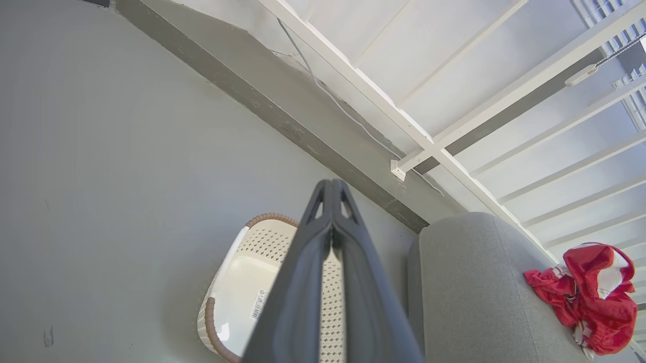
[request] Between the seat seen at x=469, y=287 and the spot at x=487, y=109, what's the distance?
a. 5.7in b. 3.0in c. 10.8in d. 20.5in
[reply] d
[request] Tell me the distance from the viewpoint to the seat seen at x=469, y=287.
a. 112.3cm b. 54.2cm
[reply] b
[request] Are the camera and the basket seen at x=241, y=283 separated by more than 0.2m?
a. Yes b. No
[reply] a
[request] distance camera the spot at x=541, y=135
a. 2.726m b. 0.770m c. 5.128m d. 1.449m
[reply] b
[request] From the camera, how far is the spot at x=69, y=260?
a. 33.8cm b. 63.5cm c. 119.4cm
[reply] a
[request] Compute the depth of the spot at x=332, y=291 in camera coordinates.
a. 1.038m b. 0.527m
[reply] b
